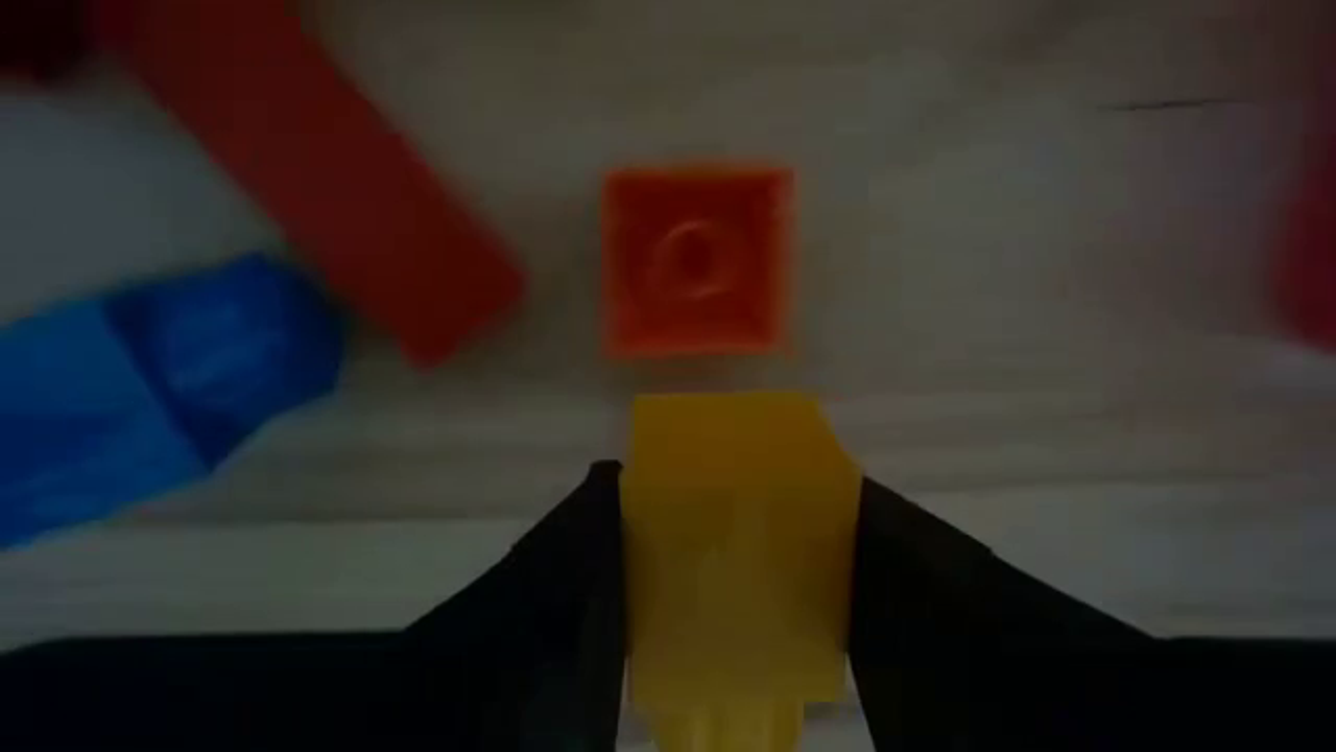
### Rotating the picture 90 degrees counterclockwise, which would sit farther left, the long red block at (x=224, y=59) or the yellow block at (x=740, y=477)?
the long red block

### Which side of the small orange block at (x=694, y=218), right or left, should a spoon go if it must sit between the small orange block at (x=694, y=218) and the long red block at (x=224, y=59) in the picture?
left

### If a strip of tape covers one side edge of the picture far enough to hide the small orange block at (x=694, y=218) but not the long red block at (x=224, y=59), which edge is it on: left or right?
right

### If you crop this photo a little at a time from the bottom edge, which of the small orange block at (x=694, y=218) or the long red block at (x=224, y=59) gets cut off first?
the small orange block

